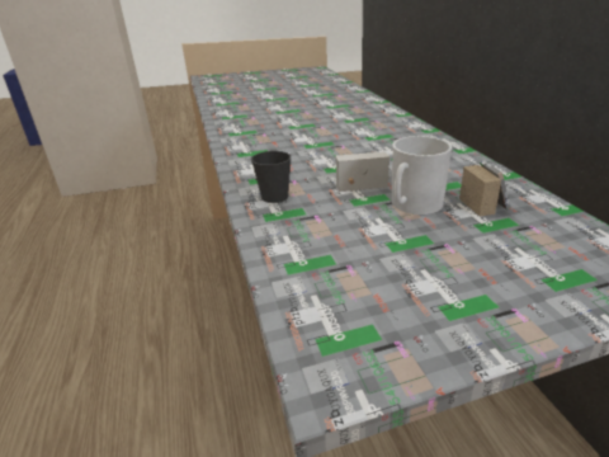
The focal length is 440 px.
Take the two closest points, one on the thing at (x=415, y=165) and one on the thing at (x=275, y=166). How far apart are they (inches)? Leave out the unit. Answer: 7.0
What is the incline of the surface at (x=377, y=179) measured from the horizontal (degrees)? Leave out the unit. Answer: 90
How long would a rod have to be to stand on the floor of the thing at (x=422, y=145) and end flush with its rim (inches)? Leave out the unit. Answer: 4.1
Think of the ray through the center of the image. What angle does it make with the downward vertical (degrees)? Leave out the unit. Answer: 60
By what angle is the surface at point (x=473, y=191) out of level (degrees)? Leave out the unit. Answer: 90
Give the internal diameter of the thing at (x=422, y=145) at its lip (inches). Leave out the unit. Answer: 3.6
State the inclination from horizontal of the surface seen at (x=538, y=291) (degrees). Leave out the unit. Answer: 0
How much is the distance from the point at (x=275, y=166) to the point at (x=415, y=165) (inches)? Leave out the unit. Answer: 9.3
